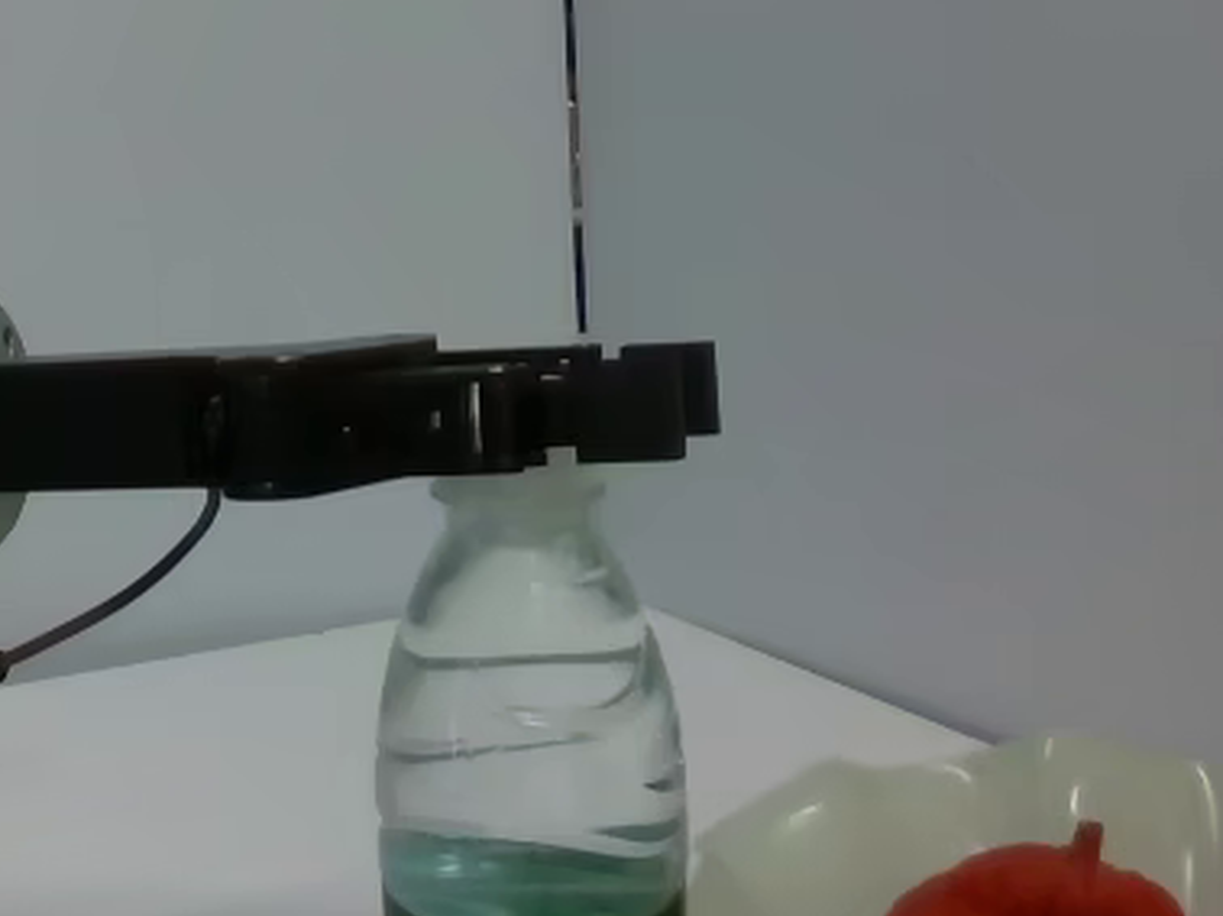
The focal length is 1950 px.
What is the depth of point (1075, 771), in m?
0.521
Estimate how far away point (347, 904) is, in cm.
57.5
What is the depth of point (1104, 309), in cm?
63.2
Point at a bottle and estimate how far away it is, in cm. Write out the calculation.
Location: (528, 775)
Opposite edges: (380, 752), (681, 752)
Apparent size = 681 - 380 = 301 px
Actual size: about 5.9 cm
Depth = focal length * actual size / apparent size = 1950 * 5.9 / 301 = 38.2 cm
